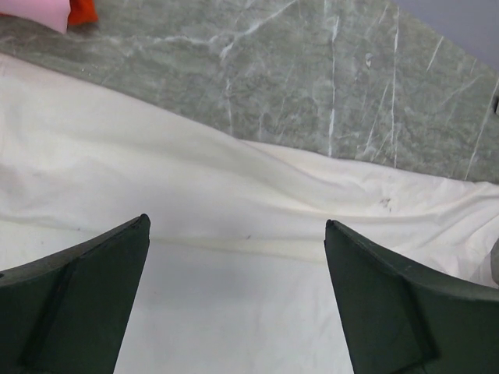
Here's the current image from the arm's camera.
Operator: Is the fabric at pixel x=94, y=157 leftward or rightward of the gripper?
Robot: Left
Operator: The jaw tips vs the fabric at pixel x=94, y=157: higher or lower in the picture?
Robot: Lower
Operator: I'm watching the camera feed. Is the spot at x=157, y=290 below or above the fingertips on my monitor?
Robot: Below
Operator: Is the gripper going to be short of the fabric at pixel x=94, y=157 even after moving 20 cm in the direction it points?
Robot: No
